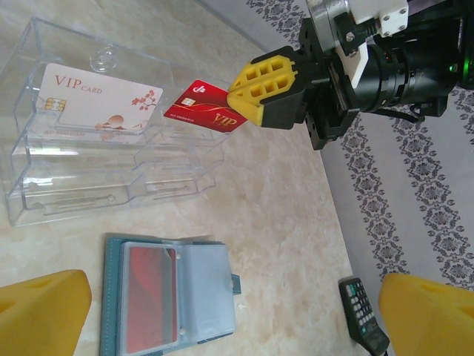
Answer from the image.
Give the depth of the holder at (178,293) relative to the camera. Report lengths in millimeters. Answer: 286 mm
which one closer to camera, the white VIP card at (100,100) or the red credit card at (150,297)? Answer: the white VIP card
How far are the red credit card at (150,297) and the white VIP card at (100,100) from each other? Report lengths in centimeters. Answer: 17.3 cm
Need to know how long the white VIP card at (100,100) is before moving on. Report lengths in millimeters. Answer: 85 mm
